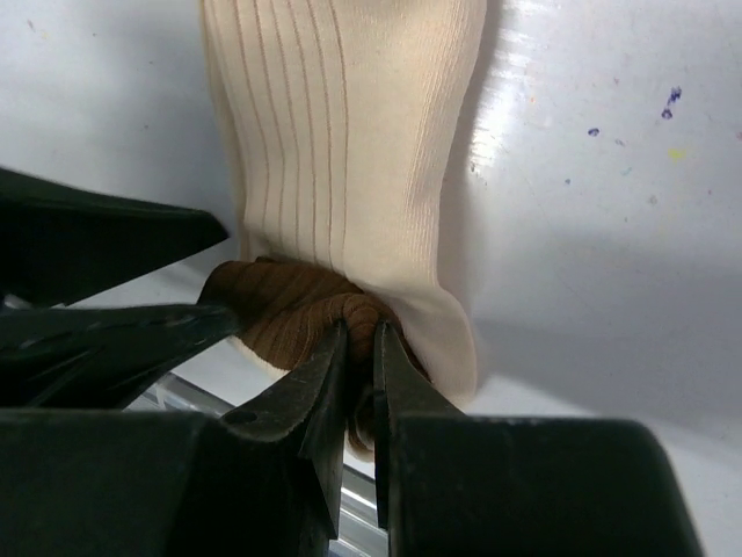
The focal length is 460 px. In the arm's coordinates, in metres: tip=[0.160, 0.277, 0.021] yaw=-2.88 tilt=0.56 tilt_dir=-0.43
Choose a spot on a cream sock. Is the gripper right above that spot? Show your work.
Cream sock: pixel (339, 93)
Where the gripper would land: (385, 307)
Error right in the image ~ -0.013 m
Error up in the image ~ 0.071 m
Image right, in the arm's axes = (cos(yaw), sin(yaw)) = (cos(-2.88), sin(-2.88)) = (-0.966, -0.259)
Image up, in the arm's axes = (-sin(yaw), cos(yaw)) = (0.259, -0.966)
Move = error right * image right + error up * image up = -0.013 * (-0.966, -0.259) + 0.071 * (0.259, -0.966) = (0.031, -0.065) m
New position = tip + move = (0.160, 0.277) + (0.031, -0.065) = (0.191, 0.212) m
Distance to move = sqrt(0.031**2 + (-0.065)**2) = 0.072 m
Lined up (within 0.02 m)? 0.072 >= 0.02, so no
